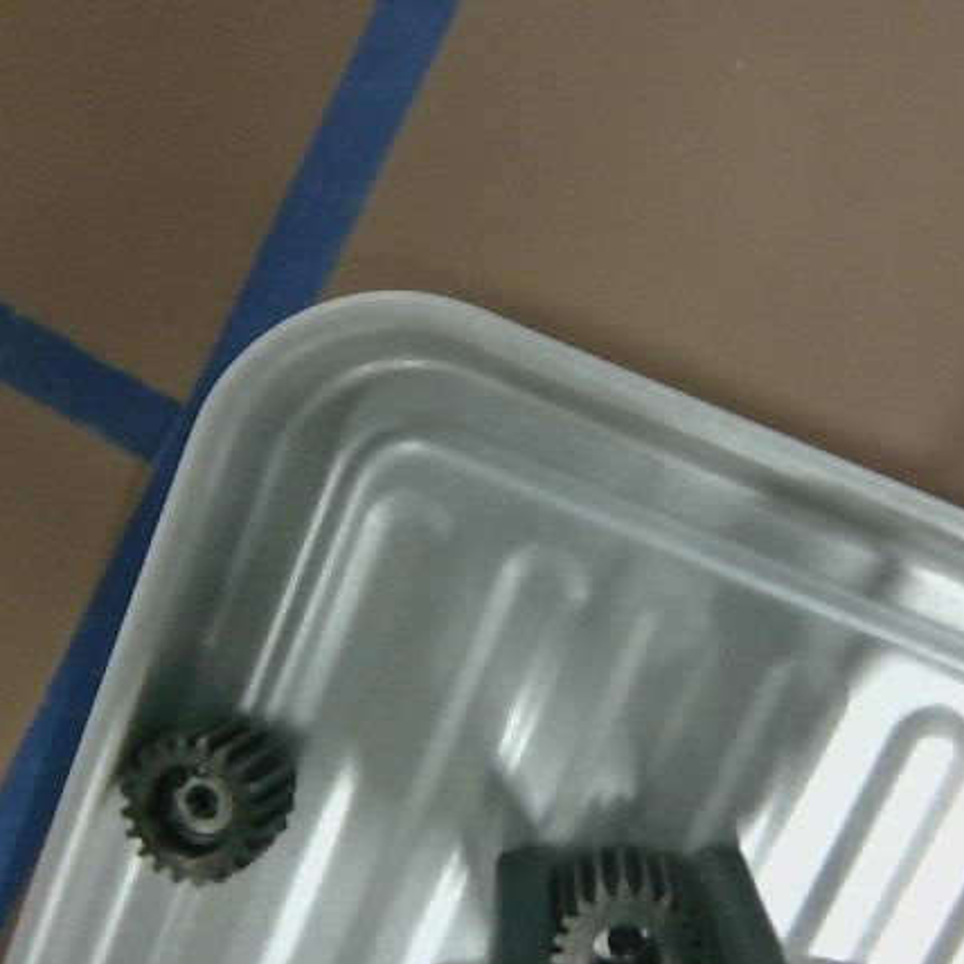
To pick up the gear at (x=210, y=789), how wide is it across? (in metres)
0.022 metres
